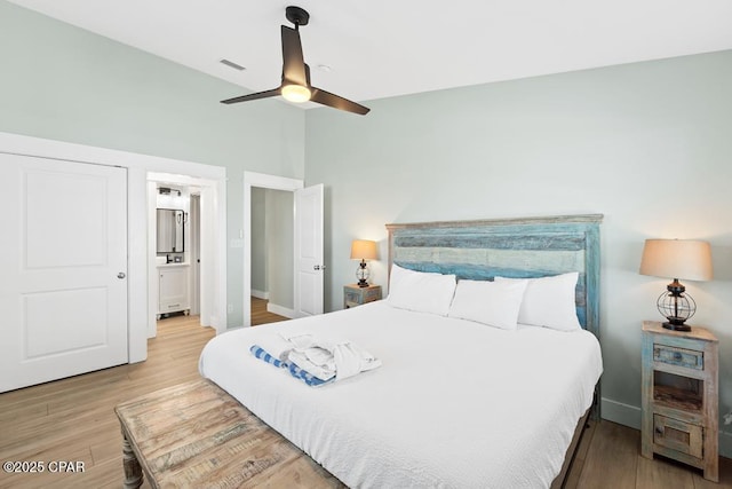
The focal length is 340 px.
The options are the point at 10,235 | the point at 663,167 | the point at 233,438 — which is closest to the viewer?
the point at 233,438

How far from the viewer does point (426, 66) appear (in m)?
2.99

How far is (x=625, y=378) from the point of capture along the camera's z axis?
253cm

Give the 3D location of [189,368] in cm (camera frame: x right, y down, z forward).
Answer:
(-178, 125, 340)

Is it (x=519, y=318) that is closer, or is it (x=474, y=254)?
(x=519, y=318)

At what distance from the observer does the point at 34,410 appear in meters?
2.57

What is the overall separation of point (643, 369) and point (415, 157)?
265 cm

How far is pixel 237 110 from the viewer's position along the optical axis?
429 cm

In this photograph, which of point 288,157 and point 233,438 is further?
point 288,157

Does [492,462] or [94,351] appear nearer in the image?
[492,462]

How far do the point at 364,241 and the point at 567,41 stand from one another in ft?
8.54

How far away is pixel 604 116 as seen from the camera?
2.58 m

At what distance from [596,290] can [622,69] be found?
166cm

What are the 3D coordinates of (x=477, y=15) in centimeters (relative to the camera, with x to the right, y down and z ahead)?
(74, -153, 225)

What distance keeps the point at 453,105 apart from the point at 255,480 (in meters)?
3.38

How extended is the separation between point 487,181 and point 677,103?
137cm

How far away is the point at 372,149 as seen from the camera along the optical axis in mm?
4148

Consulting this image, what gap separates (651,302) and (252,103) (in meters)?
4.67

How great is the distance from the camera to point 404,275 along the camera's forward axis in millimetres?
3385

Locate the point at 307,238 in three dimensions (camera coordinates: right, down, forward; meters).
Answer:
(-0.82, -0.08, 4.70)

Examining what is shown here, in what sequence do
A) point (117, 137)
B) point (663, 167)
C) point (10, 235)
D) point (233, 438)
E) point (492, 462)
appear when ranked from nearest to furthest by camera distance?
point (492, 462), point (233, 438), point (663, 167), point (10, 235), point (117, 137)

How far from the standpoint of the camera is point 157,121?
3617mm

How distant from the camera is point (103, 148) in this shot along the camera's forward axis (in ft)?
10.7
